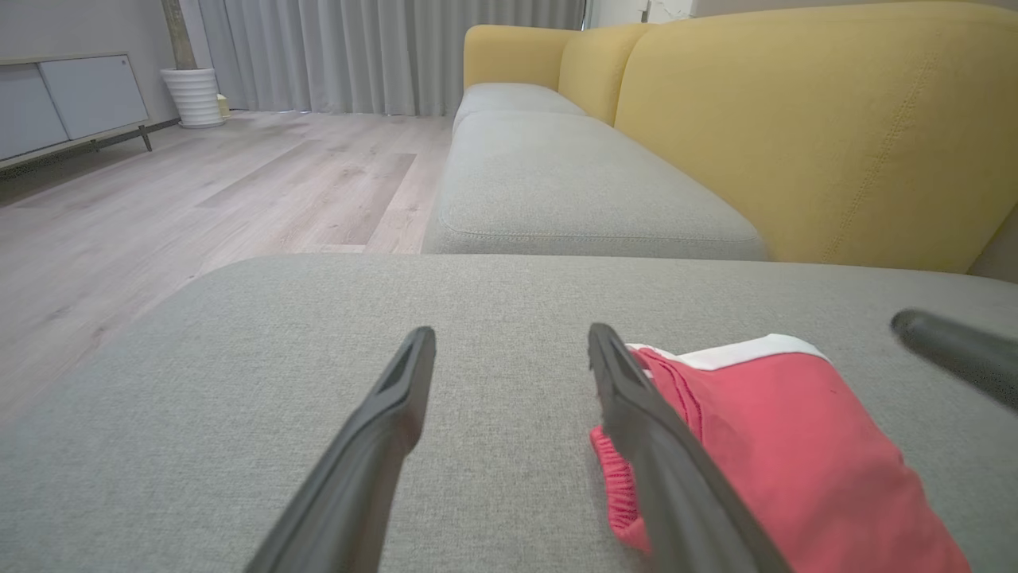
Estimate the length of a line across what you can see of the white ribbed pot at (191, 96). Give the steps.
Actual size ≈ 28.6 cm
Endpoints: (174, 101), (217, 90)
Size in pixels = √((217 − 174)² + (101 − 90)²) = 44 px
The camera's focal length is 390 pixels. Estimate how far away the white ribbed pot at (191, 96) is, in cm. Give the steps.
Distance = focal length × actual size / size in pixels = 390 × 28.6 / 44 = 253.5 cm
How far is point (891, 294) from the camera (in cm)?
38.7
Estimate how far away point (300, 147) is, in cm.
229.6
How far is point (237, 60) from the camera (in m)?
3.12
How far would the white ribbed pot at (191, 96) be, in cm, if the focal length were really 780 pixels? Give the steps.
Distance = focal length × actual size / size in pixels = 780 × 28.6 / 44 = 507.0 cm
